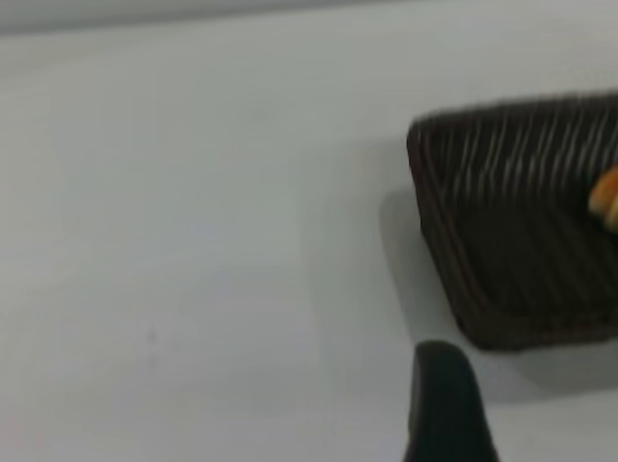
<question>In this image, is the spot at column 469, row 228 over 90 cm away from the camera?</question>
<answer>No</answer>
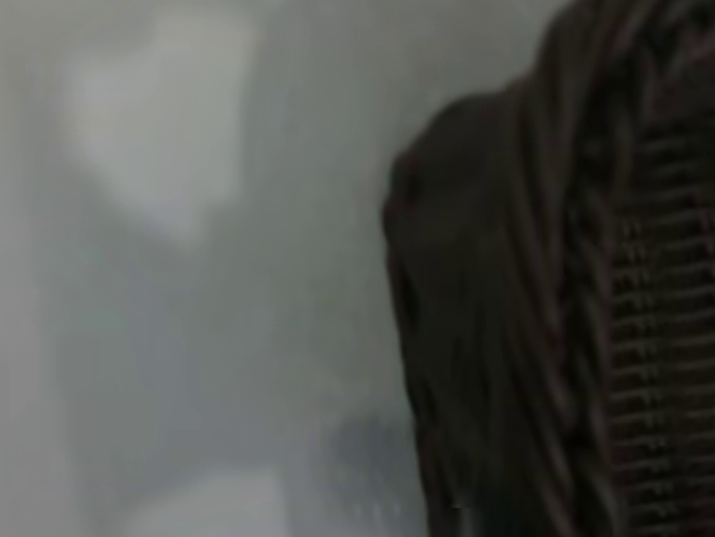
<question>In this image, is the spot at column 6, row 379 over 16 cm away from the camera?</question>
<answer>Yes</answer>
